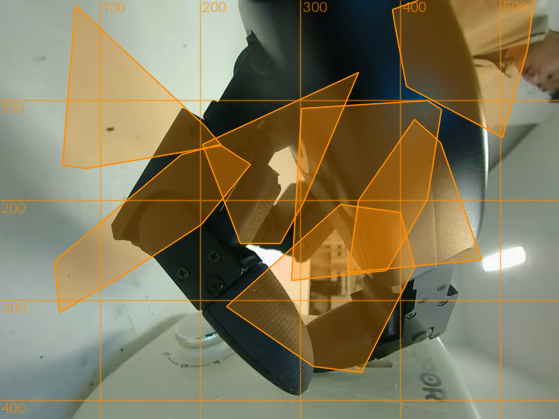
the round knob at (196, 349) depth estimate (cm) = 13.3
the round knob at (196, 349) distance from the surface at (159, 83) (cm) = 17.2
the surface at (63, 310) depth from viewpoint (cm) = 12.1
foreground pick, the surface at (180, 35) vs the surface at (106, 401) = surface at (106, 401)
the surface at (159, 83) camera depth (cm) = 17.8
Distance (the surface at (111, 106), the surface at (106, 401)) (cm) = 14.9
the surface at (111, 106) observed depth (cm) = 14.5
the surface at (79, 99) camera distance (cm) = 12.9
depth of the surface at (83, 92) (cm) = 13.0
